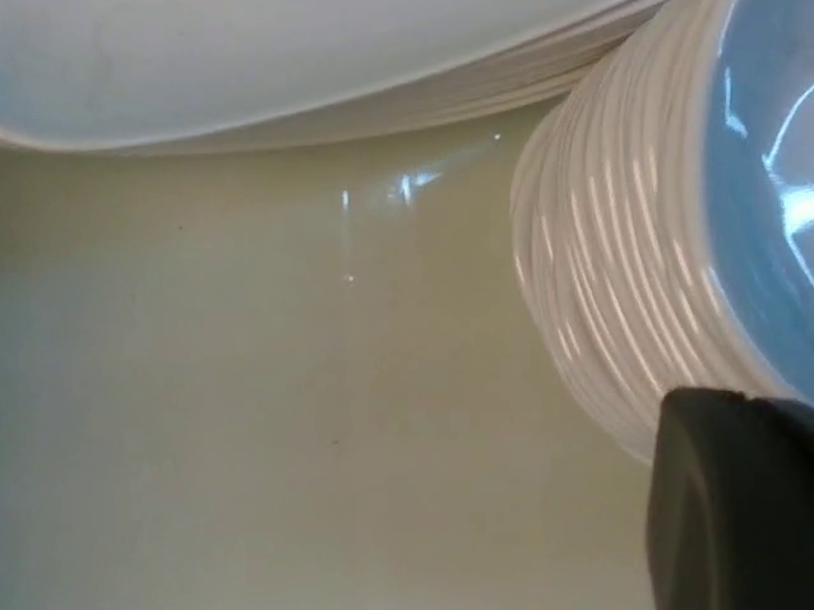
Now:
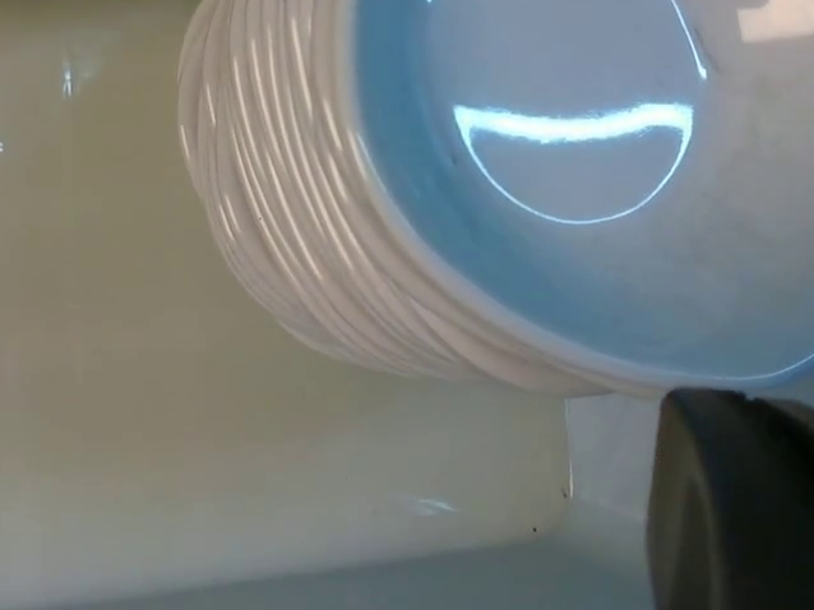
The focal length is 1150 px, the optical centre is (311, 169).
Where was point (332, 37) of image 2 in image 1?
[680, 184]
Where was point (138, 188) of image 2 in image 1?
[472, 313]
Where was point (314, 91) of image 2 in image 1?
[662, 232]
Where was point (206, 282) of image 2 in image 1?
[540, 402]
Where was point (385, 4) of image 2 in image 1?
[728, 149]
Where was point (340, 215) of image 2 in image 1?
[693, 347]
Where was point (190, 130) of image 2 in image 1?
[524, 260]
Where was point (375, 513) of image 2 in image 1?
out of view
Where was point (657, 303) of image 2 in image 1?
out of view
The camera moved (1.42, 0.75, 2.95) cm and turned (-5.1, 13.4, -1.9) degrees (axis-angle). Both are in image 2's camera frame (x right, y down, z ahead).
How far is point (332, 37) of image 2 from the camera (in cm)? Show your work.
In image 1: (680, 184)
Lens distortion: small
With the camera's turn undone = (680, 184) rotated by (5.1, -13.4, 1.9) degrees = (401, 90)
Shift in x = 401 - 332 = 69 px
Pixels from centre = 401 - 311 = 90 px
Depth = (focal length × move right - pixels from centre × move ahead) / shift = (1150 × 1.42 - 90 × 2.95) / 69 = (1633 - 265.5) / 69 = 1367.5 / 69 = 19.8 cm
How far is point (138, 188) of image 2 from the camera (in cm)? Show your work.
In image 1: (472, 313)
Lens distortion: small
With the camera's turn undone = (472, 313) rotated by (5.1, -13.4, 1.9) degrees = (198, 210)
Shift in x = 198 - 138 = 60 px
Pixels from centre = 198 - 311 = -113 px
Depth = (focal length × move right - pixels from centre × move ahead) / shift = (1150 × 1.42 - (-113) × 2.95) / 60 = (1633 - (-333.35)) / 60 = 1966.35 / 60 = 32.8 cm
